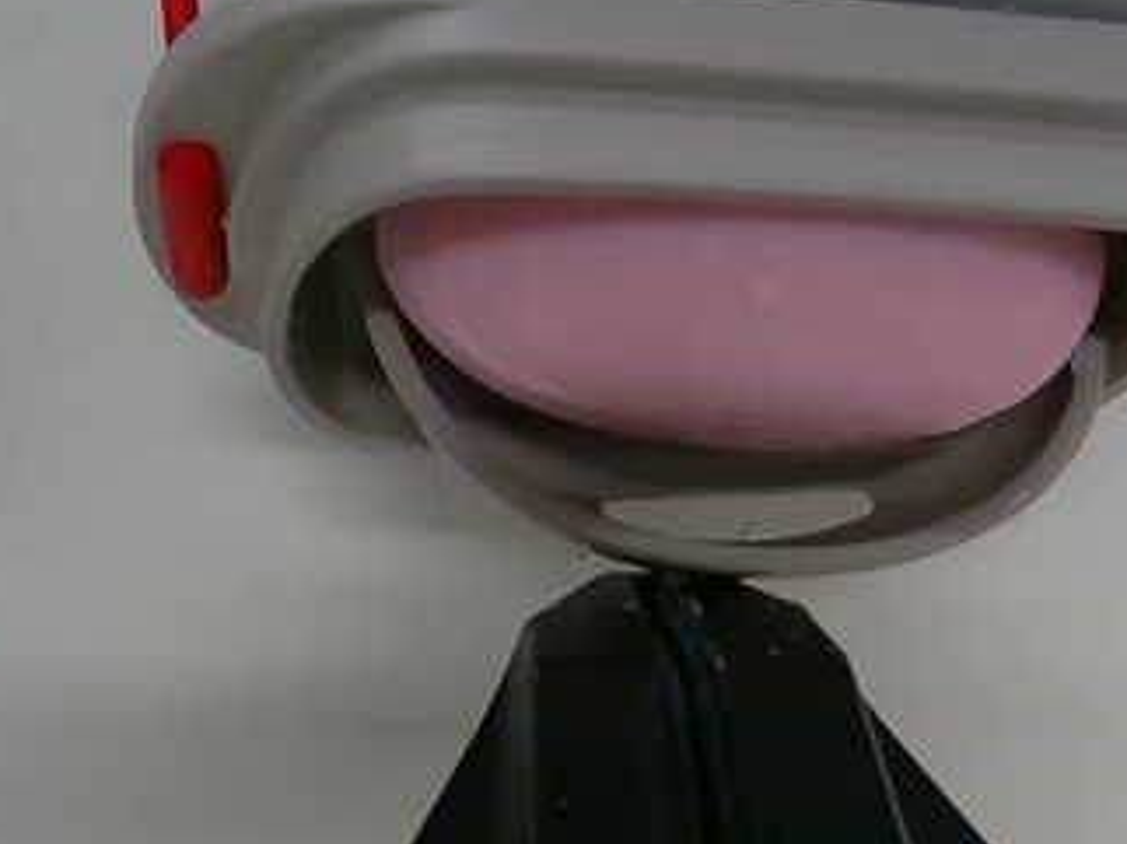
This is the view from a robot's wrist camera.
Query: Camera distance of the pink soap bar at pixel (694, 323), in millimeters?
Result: Somewhere near 76 millimeters.
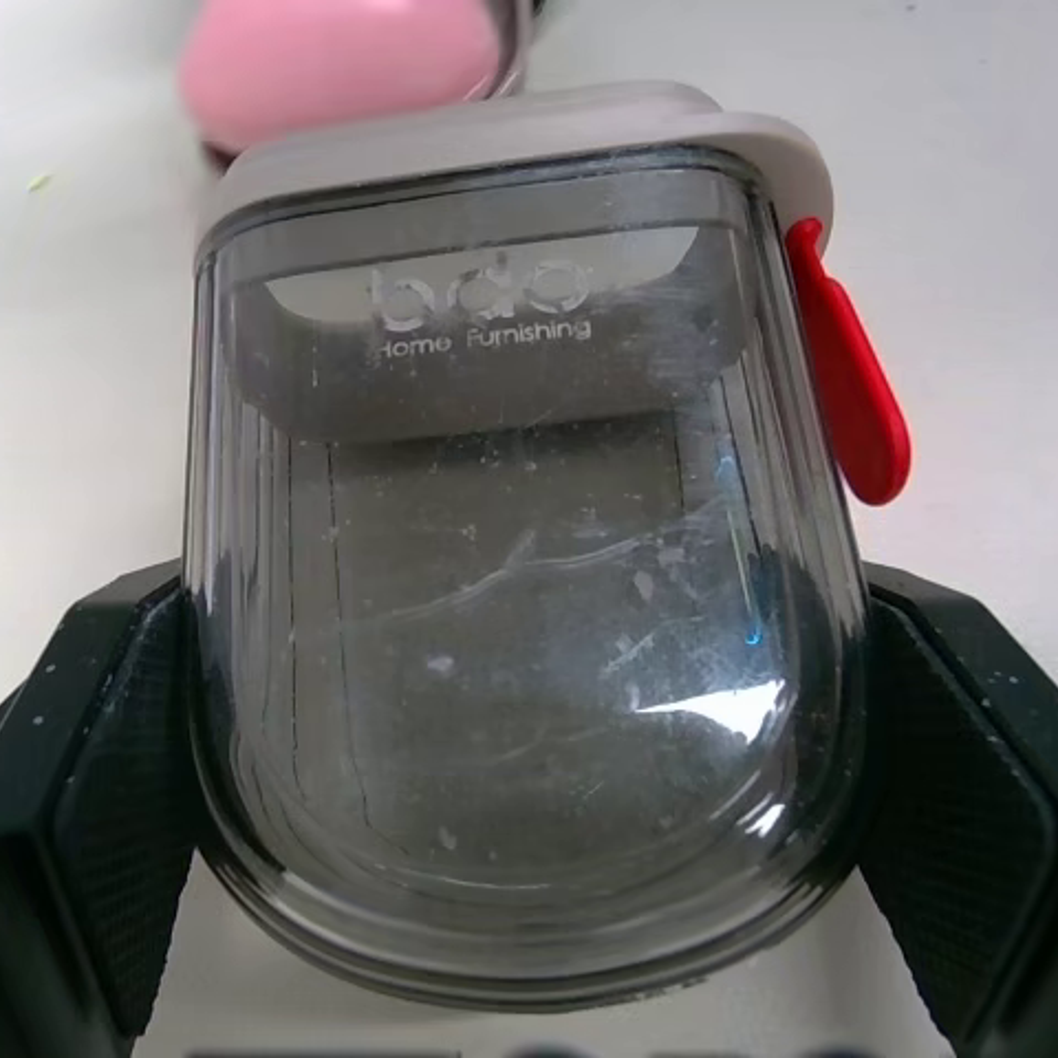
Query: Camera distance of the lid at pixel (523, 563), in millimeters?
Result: Somewhere near 83 millimeters.
